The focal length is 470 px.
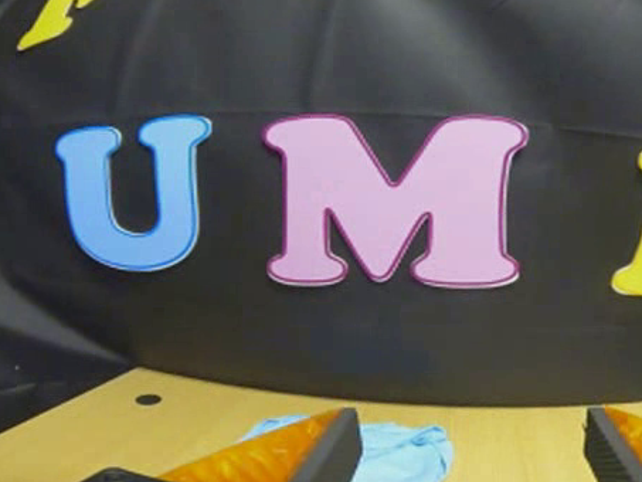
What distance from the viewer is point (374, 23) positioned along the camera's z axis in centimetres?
65.5

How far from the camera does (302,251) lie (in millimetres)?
746

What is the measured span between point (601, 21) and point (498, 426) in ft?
2.711

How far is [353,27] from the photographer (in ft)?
2.187

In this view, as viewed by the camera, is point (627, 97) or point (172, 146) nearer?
point (627, 97)

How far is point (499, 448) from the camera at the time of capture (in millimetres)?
647

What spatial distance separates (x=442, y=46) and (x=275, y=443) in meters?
0.679

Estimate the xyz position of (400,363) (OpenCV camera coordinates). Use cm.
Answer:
(12.8, 24.0, 74.8)

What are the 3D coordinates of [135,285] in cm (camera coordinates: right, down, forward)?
(-36.4, 9.3, 81.7)

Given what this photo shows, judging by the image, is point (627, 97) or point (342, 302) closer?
point (627, 97)

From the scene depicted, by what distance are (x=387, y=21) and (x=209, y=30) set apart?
0.325m

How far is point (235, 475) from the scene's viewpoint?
0.108 meters

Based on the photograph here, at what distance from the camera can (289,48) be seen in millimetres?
706

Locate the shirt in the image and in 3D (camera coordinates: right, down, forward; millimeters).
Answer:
[400,467], at (96, 398, 619)

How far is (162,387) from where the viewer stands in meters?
0.926

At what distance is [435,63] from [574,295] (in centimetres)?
47.8

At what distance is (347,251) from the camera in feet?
2.396
